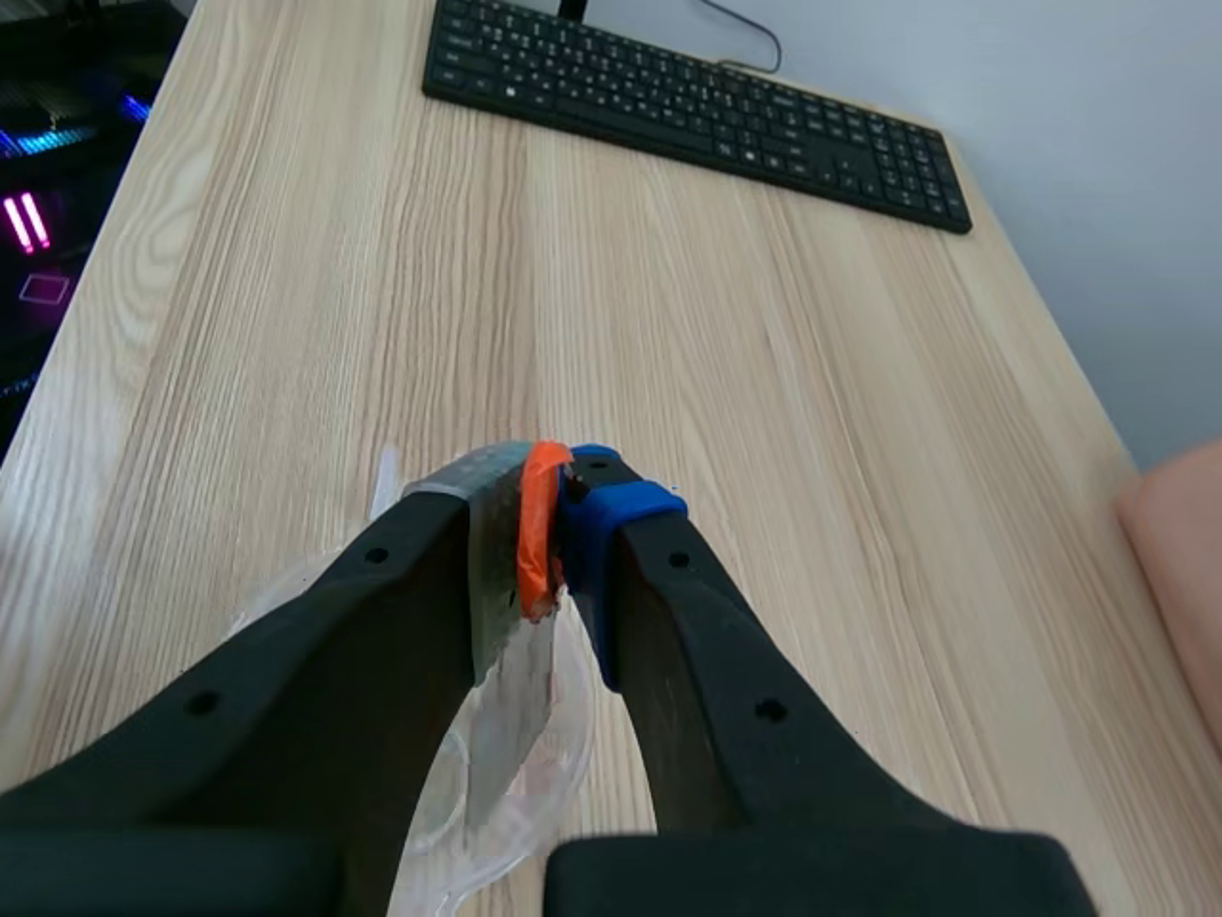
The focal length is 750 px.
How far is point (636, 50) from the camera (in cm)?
54.4
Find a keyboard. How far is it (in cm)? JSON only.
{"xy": [503, 58], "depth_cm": 49.1}
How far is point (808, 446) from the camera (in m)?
0.399
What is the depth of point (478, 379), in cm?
35.8
